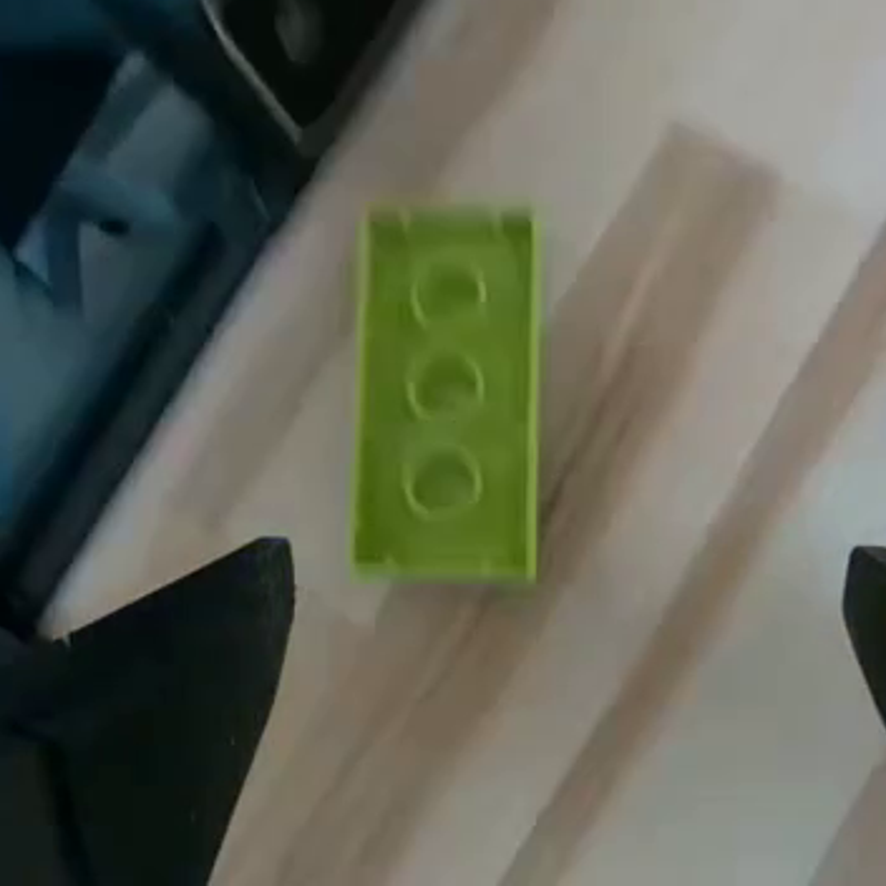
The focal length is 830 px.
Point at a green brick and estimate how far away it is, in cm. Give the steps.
Location: (444, 393)
Edges: (444, 210), (444, 582)
Apparent size = 582 - 210 = 372 px
Real size: about 6.3 cm
Depth = focal length * real size / apparent size = 830 * 6.3 / 372 = 14.1 cm
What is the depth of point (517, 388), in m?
0.139
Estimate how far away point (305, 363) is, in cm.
15.4
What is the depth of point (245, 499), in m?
0.152
